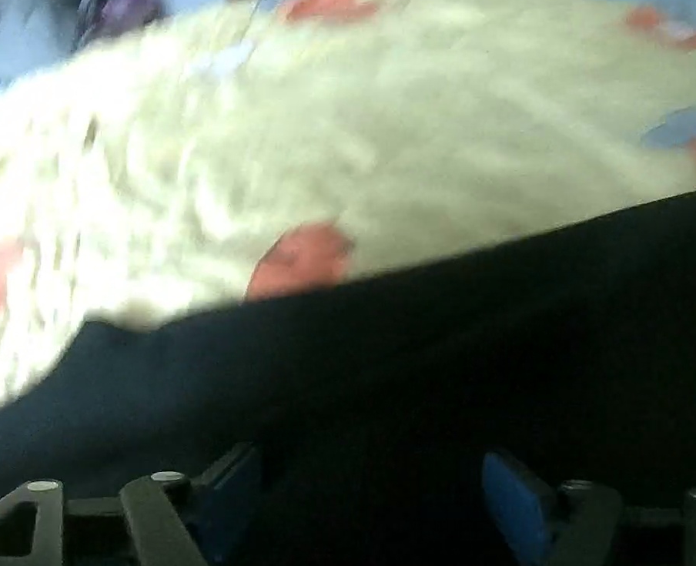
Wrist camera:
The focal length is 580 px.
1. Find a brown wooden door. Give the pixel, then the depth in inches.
I can't tell, because I don't see any brown wooden door.
